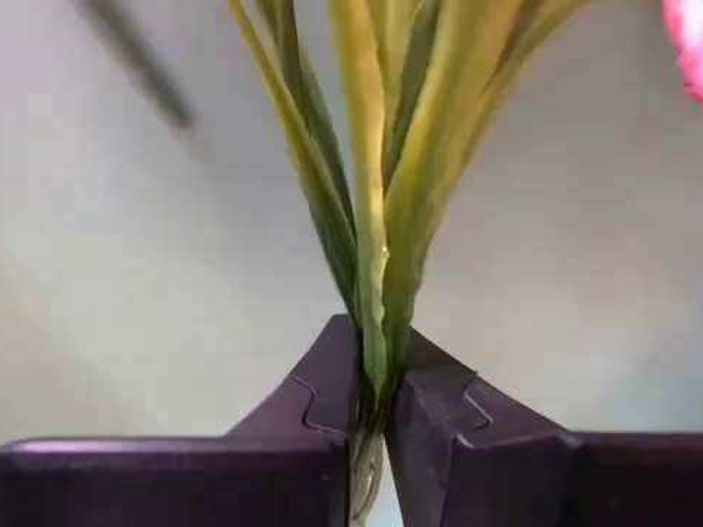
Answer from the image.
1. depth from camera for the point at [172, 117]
In this image, the depth of the point at [172, 117] is roughly 4.9 in.
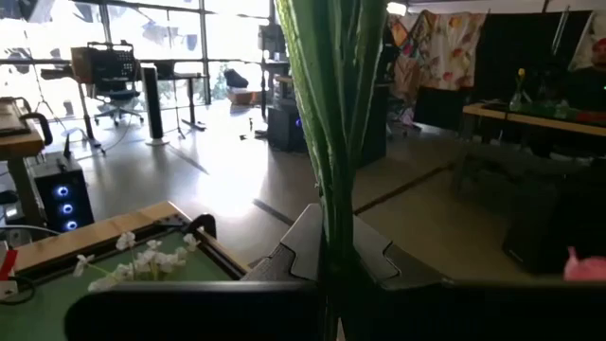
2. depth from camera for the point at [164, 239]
In this image, the depth of the point at [164, 239] is roughly 25.5 in.
